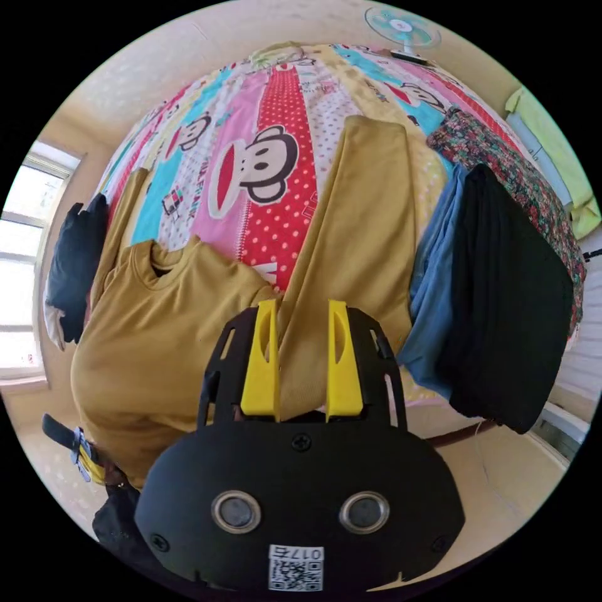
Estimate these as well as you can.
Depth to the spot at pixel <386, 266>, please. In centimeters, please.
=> 18.8 cm
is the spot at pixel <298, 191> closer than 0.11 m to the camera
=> no
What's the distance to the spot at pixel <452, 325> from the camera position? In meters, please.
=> 0.145 m
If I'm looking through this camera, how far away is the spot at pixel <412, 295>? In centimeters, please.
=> 18.2 cm
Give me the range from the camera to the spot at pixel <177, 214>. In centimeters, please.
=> 26.6 cm
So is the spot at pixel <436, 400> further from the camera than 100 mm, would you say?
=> yes
